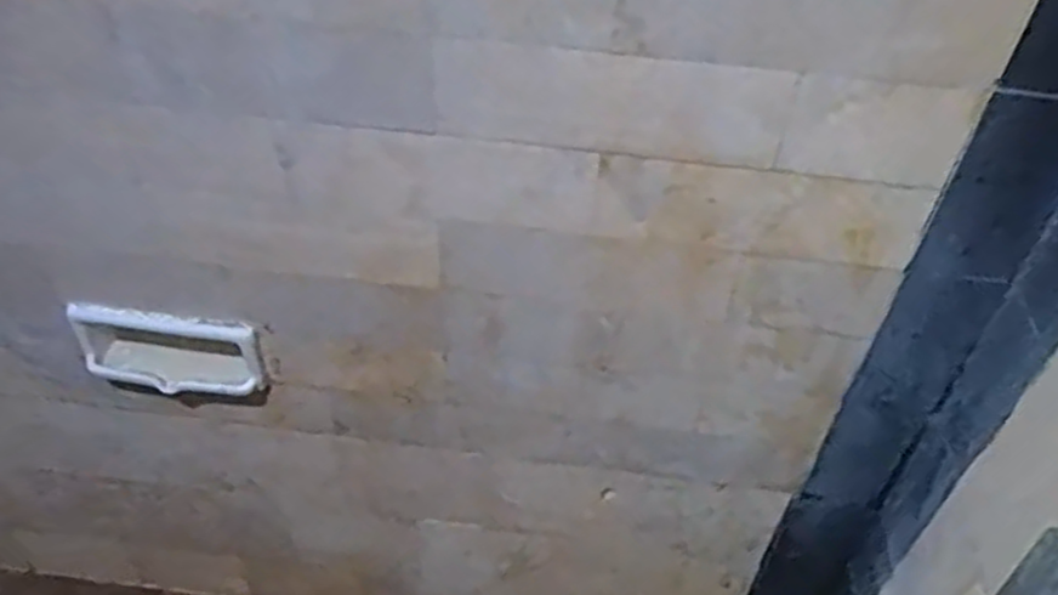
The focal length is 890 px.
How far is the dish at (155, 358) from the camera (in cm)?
104.9
